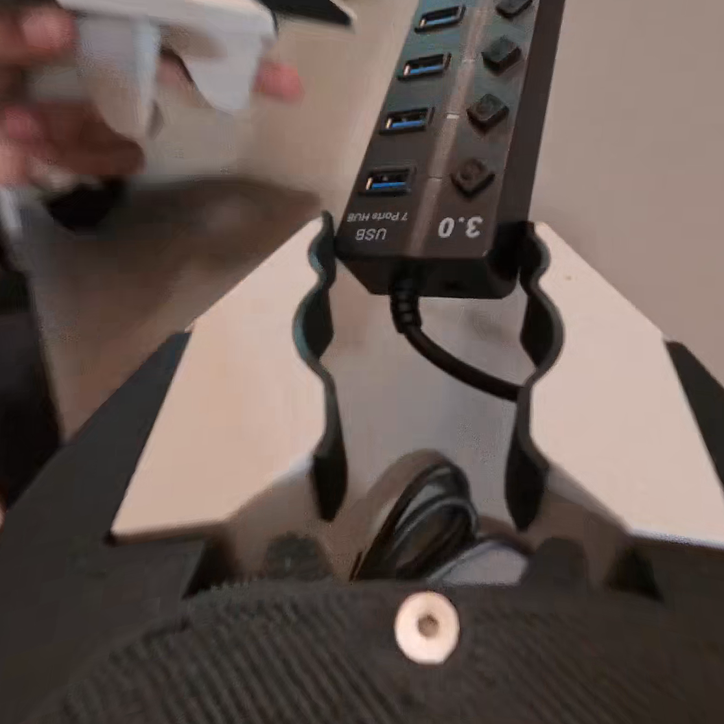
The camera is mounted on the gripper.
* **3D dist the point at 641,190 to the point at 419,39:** 14.4 cm
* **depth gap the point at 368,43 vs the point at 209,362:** 20.7 cm
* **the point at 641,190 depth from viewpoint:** 23.0 cm
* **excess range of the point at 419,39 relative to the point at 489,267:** 3.3 cm
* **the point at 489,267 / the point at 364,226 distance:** 3.6 cm
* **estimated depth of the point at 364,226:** 13.4 cm
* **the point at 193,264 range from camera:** 25.8 cm
